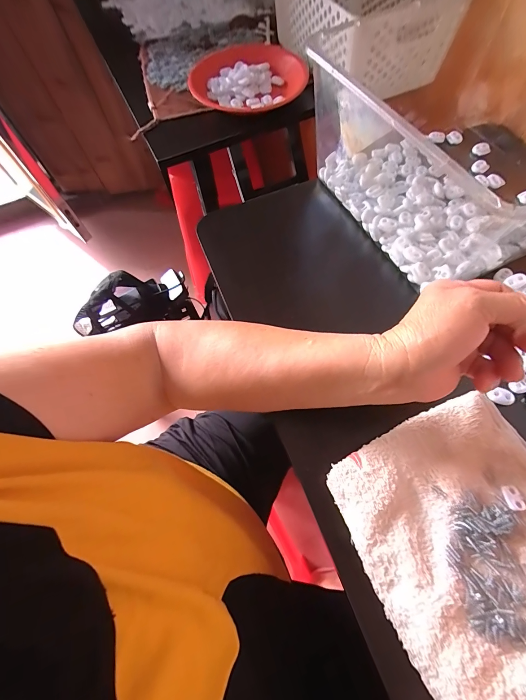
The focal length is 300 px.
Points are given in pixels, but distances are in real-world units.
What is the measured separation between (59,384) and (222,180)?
0.757 meters

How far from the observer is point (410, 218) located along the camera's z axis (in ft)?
1.229

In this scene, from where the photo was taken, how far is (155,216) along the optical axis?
1.451 m

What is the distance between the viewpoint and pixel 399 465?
253 mm

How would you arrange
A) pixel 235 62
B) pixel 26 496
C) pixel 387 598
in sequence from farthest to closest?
1. pixel 235 62
2. pixel 387 598
3. pixel 26 496

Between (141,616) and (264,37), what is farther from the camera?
(264,37)

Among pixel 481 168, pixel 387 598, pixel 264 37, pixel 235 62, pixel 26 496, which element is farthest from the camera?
pixel 264 37

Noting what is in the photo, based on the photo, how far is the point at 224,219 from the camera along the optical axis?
432mm

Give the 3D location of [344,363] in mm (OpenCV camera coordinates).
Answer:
(61, 10, 227)

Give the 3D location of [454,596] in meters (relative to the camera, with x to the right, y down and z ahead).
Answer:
(0.136, 0.175, 0.215)

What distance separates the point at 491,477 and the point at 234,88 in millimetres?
653

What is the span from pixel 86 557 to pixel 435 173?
554mm

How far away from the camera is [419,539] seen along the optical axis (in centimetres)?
23.2

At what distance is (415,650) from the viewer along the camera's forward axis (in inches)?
8.20

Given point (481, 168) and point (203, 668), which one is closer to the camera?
point (203, 668)

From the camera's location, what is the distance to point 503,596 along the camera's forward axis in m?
0.217

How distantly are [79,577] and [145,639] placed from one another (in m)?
0.054

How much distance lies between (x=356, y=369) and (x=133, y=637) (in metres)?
0.209

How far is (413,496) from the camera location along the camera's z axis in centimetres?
24.7

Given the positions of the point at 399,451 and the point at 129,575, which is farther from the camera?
the point at 399,451

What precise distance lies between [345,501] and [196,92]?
0.671 meters

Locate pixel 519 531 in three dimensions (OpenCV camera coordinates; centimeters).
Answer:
(20.1, 14.2, 23.6)

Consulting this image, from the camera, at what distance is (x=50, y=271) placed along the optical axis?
154.3 cm
